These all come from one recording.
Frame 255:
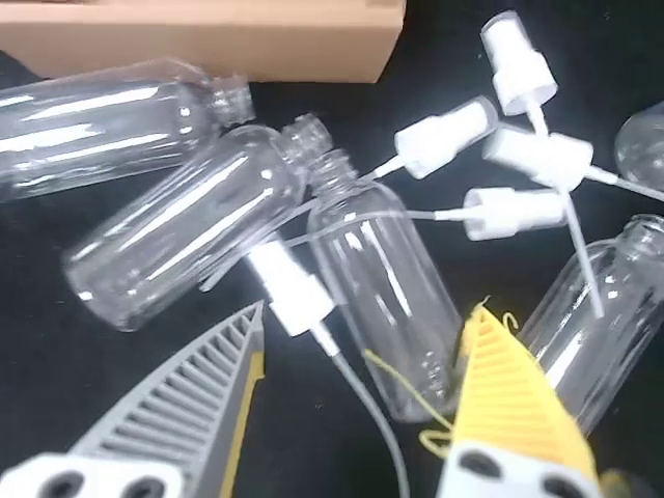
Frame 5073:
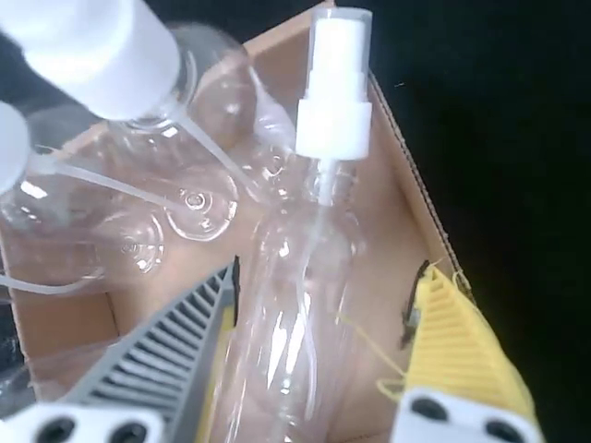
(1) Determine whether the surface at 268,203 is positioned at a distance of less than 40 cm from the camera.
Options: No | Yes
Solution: Yes
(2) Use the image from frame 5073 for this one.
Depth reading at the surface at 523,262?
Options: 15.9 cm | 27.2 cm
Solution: 15.9 cm
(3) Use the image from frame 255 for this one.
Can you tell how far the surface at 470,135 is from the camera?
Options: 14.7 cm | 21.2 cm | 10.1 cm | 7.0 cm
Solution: 21.2 cm
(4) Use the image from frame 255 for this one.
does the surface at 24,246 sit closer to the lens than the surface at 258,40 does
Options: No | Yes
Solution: No
